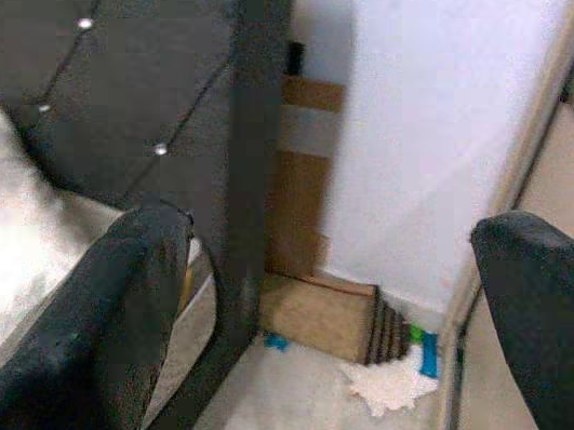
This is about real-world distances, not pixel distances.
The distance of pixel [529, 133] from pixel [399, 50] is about 31.0 cm.
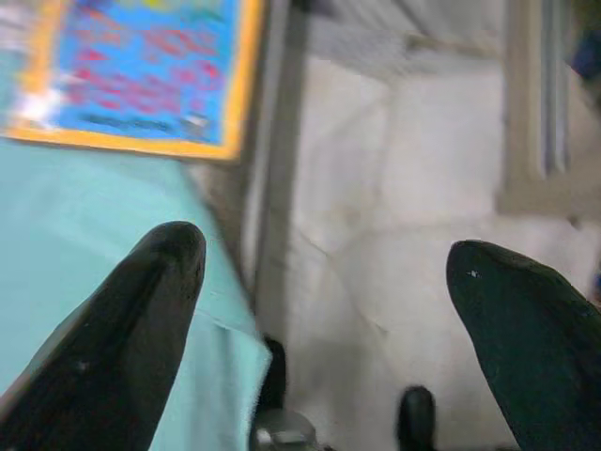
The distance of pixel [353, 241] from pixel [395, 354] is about 21.4 cm.
